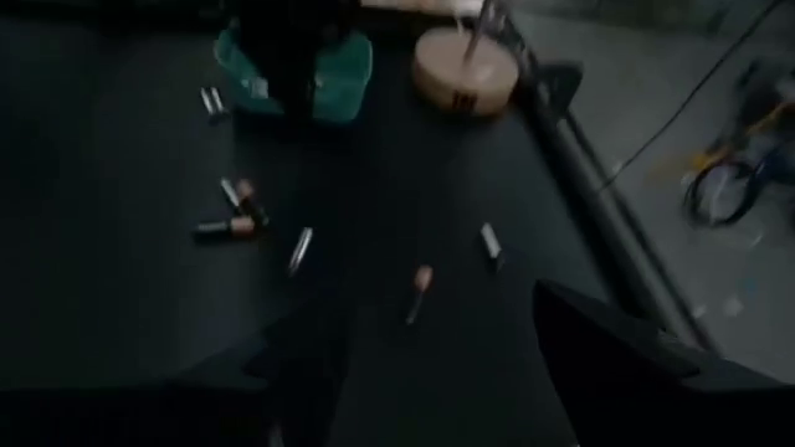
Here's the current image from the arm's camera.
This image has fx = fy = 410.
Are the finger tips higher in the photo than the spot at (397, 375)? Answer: Yes.
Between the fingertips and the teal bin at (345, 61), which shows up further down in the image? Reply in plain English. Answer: The fingertips are further down in the image.
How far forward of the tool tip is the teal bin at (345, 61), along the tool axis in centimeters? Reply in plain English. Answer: Along the tool axis, the teal bin at (345, 61) sits beyond the tool tip by 42.0 cm.
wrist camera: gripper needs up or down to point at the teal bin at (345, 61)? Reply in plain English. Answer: To point right at the teal bin at (345, 61), the image-frame shift for the gripper is up.
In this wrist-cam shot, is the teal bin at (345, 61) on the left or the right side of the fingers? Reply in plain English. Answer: For alignment with the teal bin at (345, 61), the direction of travel is left.
